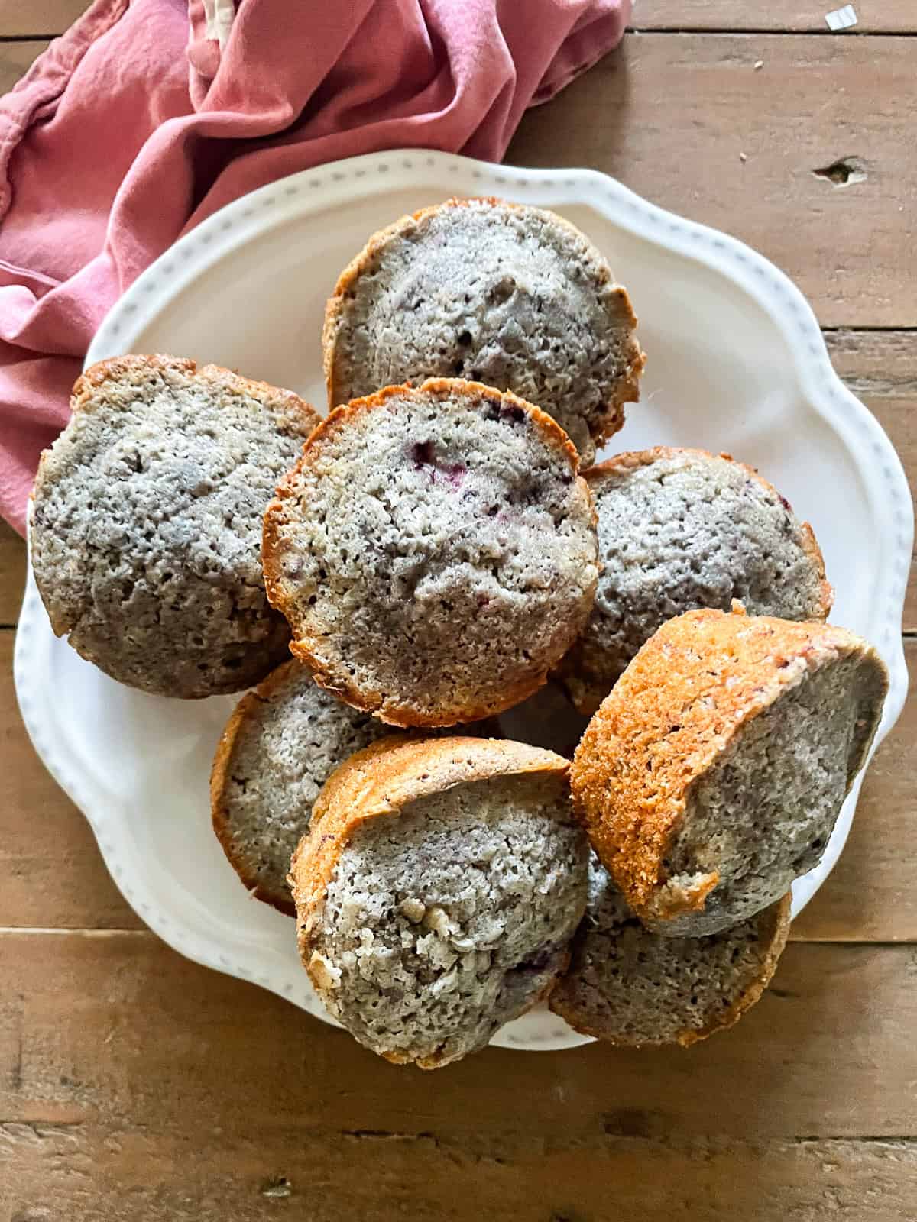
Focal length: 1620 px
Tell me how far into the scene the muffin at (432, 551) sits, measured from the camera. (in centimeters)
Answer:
33.8 cm
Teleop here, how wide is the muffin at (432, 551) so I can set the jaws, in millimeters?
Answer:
71 mm
